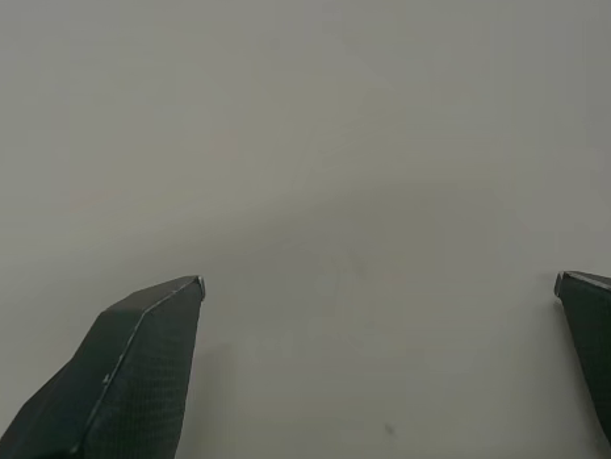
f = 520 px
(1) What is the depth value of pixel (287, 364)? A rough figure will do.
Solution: About 4 in.
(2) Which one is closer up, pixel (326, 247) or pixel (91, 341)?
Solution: Pixel (91, 341) is nearer.
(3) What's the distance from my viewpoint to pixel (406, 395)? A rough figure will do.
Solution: That's 4 in.
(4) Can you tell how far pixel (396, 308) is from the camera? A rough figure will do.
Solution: 4 in.
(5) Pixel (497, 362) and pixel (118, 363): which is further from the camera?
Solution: Probably pixel (497, 362).
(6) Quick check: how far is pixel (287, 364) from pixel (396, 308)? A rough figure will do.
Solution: ~1 in
